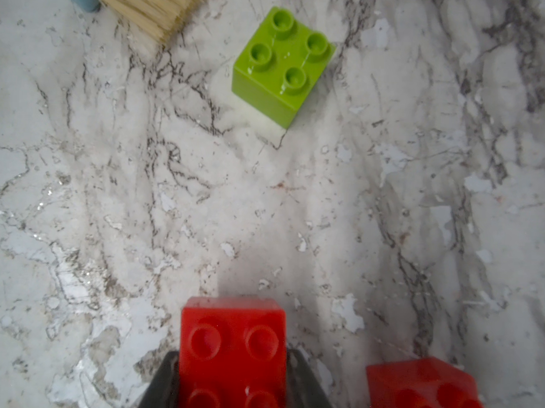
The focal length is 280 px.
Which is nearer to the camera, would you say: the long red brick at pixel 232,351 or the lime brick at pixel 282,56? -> the long red brick
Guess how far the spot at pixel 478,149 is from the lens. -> about 15.3 centimetres
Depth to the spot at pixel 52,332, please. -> about 10.2 centimetres
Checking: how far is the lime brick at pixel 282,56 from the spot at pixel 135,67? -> about 6.8 centimetres
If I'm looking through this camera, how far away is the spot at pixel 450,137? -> about 15.1 centimetres
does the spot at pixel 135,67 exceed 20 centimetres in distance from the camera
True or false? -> false
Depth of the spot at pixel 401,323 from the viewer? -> about 13.3 centimetres
